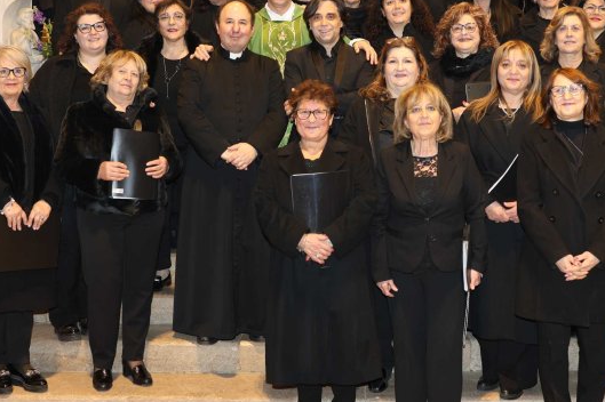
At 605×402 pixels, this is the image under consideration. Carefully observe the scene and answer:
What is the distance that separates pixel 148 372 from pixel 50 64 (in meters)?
1.79

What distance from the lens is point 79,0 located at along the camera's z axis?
6.31 meters

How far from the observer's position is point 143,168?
15.2 ft

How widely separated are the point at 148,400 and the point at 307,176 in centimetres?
152

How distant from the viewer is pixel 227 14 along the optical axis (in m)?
4.84

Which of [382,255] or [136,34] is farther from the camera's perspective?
[136,34]

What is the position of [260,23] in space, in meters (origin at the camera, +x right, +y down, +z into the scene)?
(-0.26, -1.10, 5.54)

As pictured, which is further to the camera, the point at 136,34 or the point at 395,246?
the point at 136,34

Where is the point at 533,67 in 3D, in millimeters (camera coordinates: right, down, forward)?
(1150, -662, 4447)

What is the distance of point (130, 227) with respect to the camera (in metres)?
4.76

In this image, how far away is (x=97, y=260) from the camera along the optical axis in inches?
185

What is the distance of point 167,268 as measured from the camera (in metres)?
5.68

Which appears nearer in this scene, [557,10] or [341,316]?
[341,316]

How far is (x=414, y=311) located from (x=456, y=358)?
29 centimetres

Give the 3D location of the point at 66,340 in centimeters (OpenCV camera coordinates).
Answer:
(-133, 79, 523)

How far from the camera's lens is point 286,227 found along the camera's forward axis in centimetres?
412

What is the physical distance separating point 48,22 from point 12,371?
3.02 meters

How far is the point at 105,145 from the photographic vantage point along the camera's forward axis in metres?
4.63

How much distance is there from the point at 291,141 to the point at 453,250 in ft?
4.43

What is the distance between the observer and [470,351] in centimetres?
515

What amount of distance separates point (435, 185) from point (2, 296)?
2.24 m
